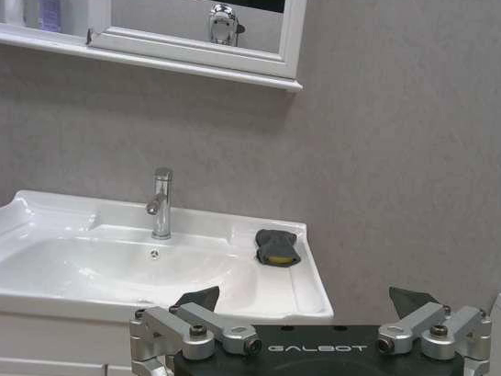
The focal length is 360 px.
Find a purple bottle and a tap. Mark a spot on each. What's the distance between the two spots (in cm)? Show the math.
Purple bottle: at (51, 15), depth: about 79.4 cm
Tap: at (158, 208), depth: about 83.2 cm
Offset in the image plane: about 48.7 cm
Depth offset = 83.2 - 79.4 = 3.8 cm
Distance = sqrt(offset in the image plane^2 + depth offset^2) = sqrt(48.7^2 + 3.8^2) = 48.8 cm
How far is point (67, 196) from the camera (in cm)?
94.8
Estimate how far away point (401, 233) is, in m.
1.066
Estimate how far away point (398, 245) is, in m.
1.078
